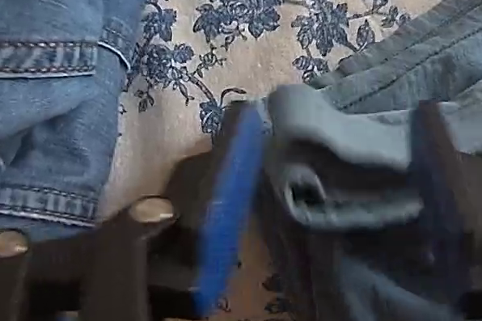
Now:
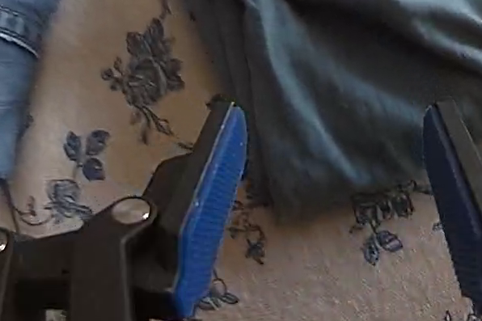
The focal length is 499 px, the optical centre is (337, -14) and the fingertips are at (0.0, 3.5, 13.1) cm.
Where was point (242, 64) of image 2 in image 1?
[299, 255]
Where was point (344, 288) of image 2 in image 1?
out of view
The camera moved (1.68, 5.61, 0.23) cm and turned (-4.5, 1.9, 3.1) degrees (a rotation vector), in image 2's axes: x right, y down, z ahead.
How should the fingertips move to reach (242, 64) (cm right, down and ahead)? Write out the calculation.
Match in image 1: (299, 255)
Lens distortion: too large to triangulate
Estimated depth: about 15.8 cm
Right of the camera = (x - centre x) * depth / focal length = (242 - 337) * 15.8 / 499 = -3.0 cm
Down from the camera = (y - centre y) * depth / focal length = (64 - (-14)) * 15.8 / 499 = 2.5 cm
Offset = (right, down, depth) - fingertips = (-3.0, 2.5, 15.8) - (0.0, 3.5, 13.1) = (-3.0, -1.0, 2.7) cm
Between the fingers? no
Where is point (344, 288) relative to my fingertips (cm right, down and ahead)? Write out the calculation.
Match in image 1: out of view, so can't triangulate
Estimated depth: about 11.9 cm
Right of the camera: about 0.2 cm
Down from the camera: about 8.3 cm
Offset = (right, down, depth) - fingertips = (0.2, 8.3, 11.9) - (0.0, 3.5, 13.1) = (0.2, 4.8, -1.2) cm
Between the fingers? no
